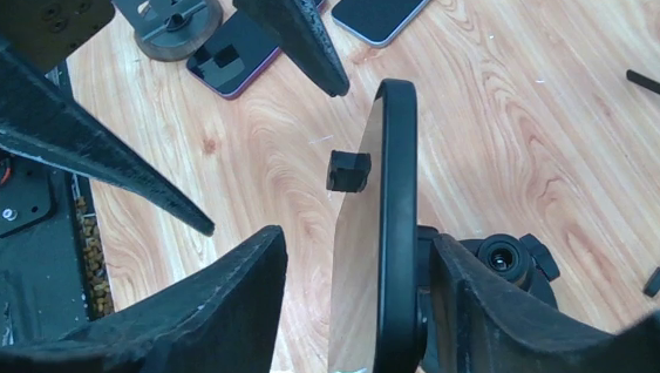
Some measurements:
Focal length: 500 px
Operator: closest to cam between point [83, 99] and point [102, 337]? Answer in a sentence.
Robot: Point [102, 337] is nearer.
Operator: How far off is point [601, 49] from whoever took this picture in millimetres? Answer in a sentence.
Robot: It's about 427 millimetres away.
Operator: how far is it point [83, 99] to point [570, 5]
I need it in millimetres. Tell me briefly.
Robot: Close to 485 millimetres.
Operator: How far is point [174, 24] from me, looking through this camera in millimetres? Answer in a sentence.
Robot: It's about 518 millimetres away.
